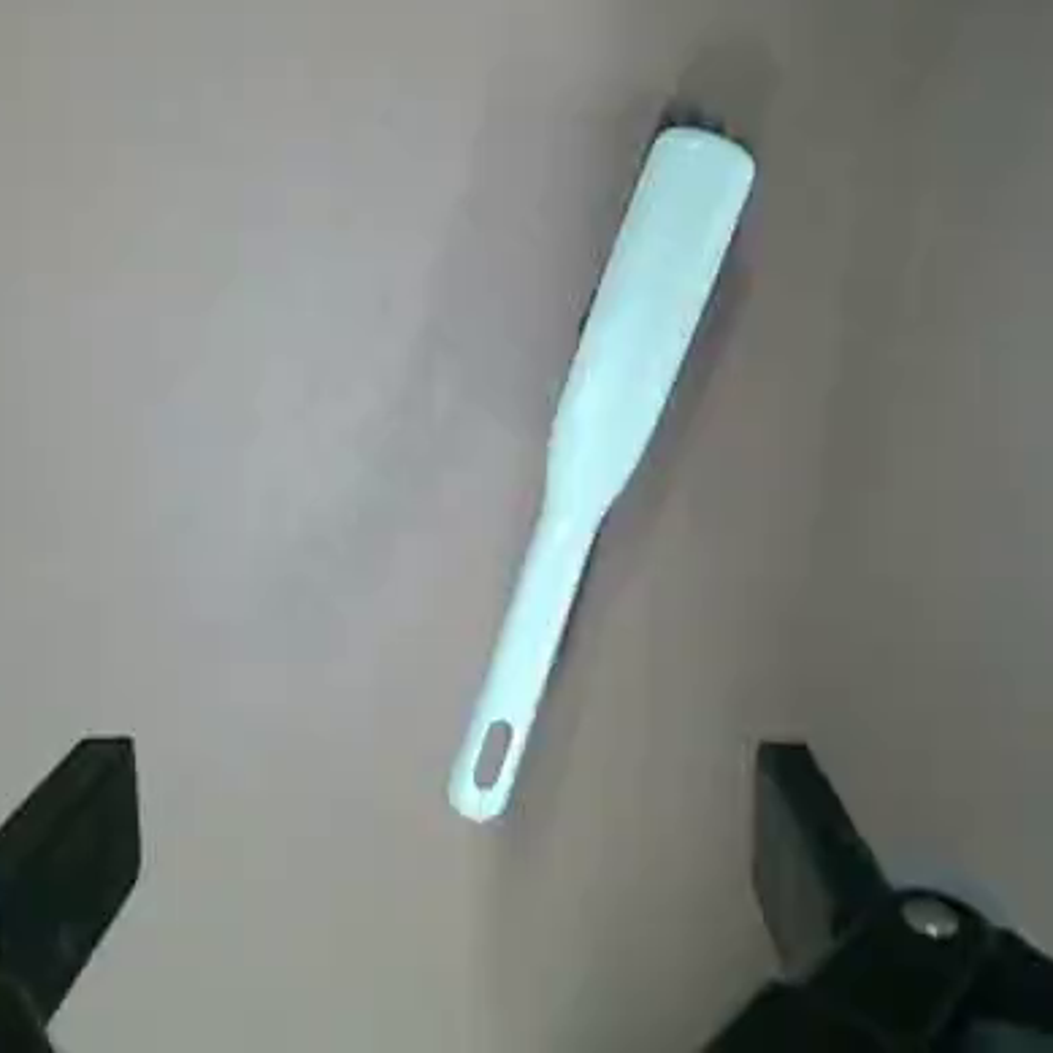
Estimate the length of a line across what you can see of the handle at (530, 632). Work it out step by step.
Physical size ≈ 12.2 cm
Edges: (469, 818), (569, 518)
Apparent size = sqrt((569 - 469)^2 + (818 - 518)^2) = 316 px
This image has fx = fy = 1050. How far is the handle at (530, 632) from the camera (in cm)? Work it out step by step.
Depth = focal length * physical size / apparent size = 1050 * 12.2 / 316 = 40.5 cm
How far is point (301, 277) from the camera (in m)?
0.446
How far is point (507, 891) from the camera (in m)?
0.520
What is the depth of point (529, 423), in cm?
45.7
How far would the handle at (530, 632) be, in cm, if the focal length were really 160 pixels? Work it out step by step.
Depth = focal length * physical size / apparent size = 160 * 12.2 / 316 = 6.2 cm
